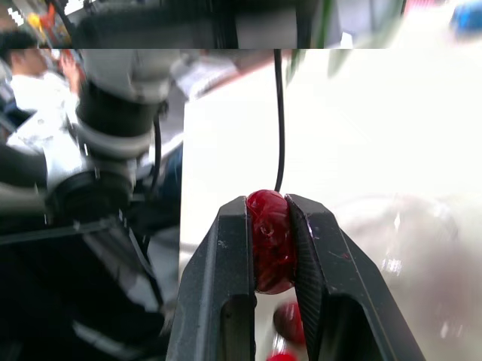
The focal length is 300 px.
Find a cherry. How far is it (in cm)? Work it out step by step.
Position in the image: (273, 244)
Opposite edges: (267, 190), (278, 293)
Apparent span = sqrt((278 - 267)**2 + (293 - 190)**2) = 104 px
Actual span ~ 2.9 cm
Distance from the camera = focal length * actual span / apparent span = 300 * 2.9 / 104 = 8.4 cm
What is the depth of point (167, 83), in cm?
21.8
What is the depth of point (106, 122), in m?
0.213
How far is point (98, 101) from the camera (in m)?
0.203
